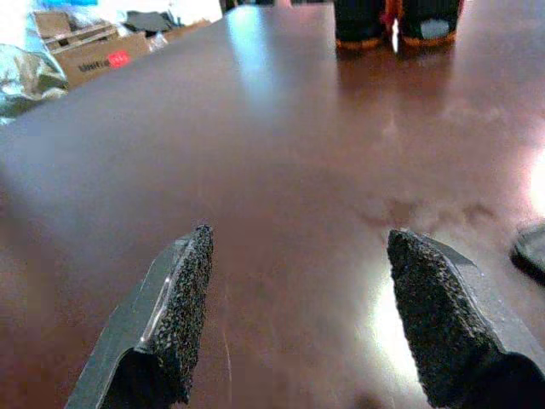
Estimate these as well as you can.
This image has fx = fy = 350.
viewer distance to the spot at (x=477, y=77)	30.7 cm.
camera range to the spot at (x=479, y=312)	7.0 cm.
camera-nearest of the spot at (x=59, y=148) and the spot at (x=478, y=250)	The spot at (x=478, y=250).
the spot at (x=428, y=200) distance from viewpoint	19.8 cm.
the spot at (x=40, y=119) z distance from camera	39.5 cm.
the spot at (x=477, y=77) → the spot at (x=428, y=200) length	18.2 cm.
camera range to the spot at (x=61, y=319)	17.3 cm.
